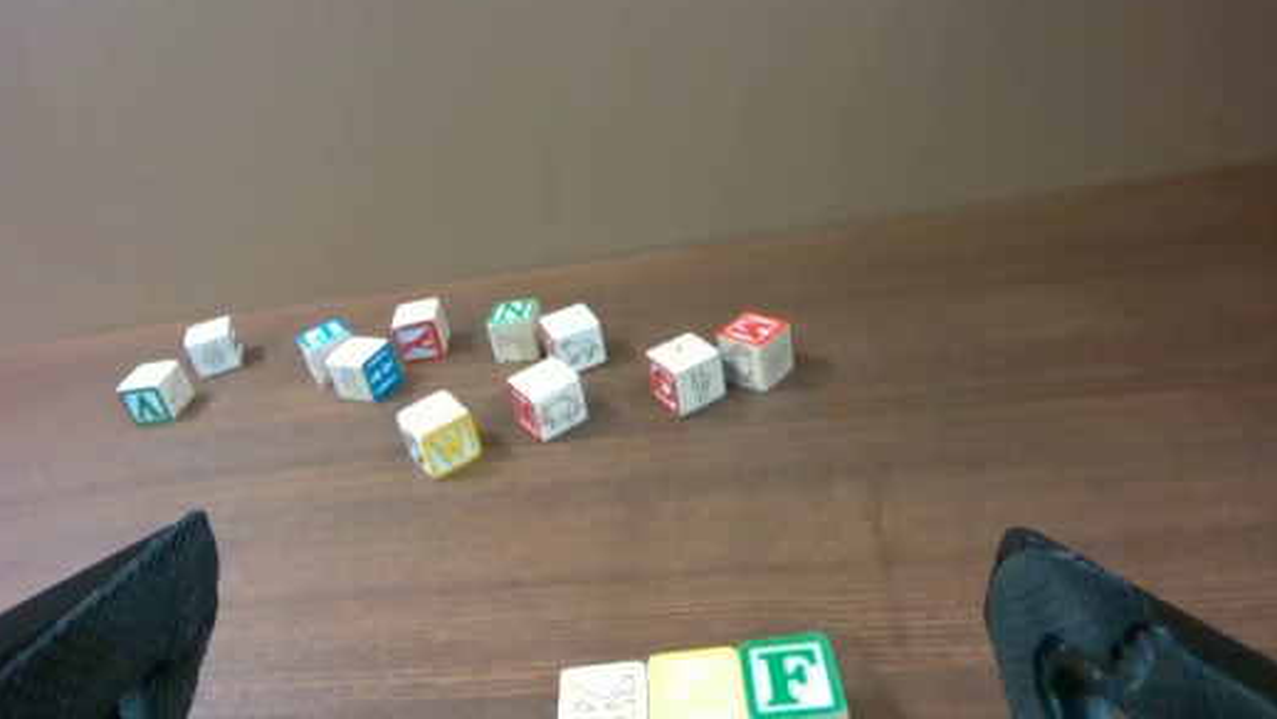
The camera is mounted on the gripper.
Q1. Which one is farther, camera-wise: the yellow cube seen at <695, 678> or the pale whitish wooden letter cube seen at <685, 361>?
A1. pale whitish wooden letter cube

